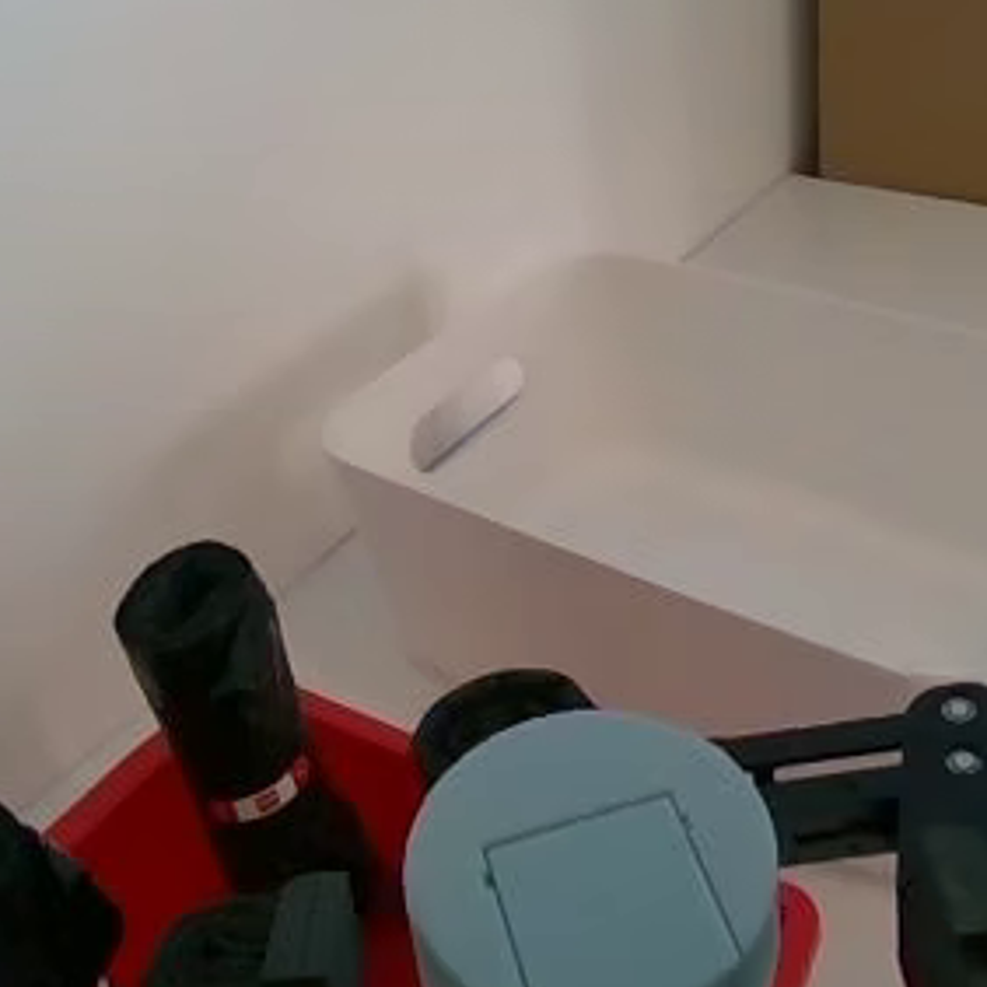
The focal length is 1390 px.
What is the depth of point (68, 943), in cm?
36.1
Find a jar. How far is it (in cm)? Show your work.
Position in the image: (593, 859)
Opposite edges: (421, 982), (774, 911)
Apparent size = √((774 - 421)² + (982 - 911)²) = 360 px
Actual size ≈ 4.6 cm
Distance from the camera = focal length × actual size / apparent size = 1390 × 4.6 / 360 = 17.8 cm
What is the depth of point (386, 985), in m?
0.480
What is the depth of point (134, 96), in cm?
53.1
